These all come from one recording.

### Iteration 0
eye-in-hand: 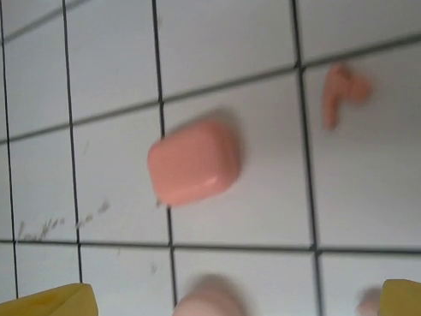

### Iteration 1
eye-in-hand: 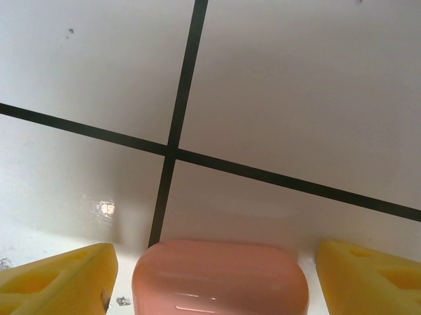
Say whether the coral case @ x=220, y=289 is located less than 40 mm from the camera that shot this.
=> No.
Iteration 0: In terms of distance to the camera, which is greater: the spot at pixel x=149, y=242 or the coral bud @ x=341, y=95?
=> The spot at pixel x=149, y=242 lies farther out.
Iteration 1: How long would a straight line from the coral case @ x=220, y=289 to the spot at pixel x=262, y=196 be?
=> It's about 33 mm.
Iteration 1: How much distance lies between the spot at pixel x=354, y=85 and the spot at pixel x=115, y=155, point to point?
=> Roughly 83 mm in a straight line.
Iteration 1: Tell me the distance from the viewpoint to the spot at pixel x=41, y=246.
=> Close to 108 mm.
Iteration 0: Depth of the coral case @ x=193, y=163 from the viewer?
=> That's 202 mm.
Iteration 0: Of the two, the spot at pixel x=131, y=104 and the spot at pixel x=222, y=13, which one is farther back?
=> the spot at pixel x=131, y=104
